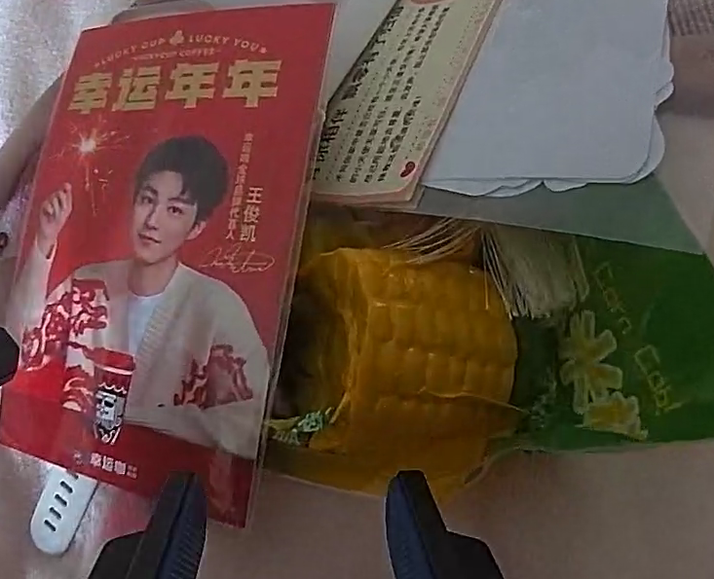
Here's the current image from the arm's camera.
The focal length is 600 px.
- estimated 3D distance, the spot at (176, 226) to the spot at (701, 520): 14.8 centimetres
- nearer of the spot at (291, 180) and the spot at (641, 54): The spot at (641, 54)
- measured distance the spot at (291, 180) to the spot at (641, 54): 8.7 centimetres
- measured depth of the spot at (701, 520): 11.4 centimetres
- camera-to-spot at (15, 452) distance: 15.7 centimetres
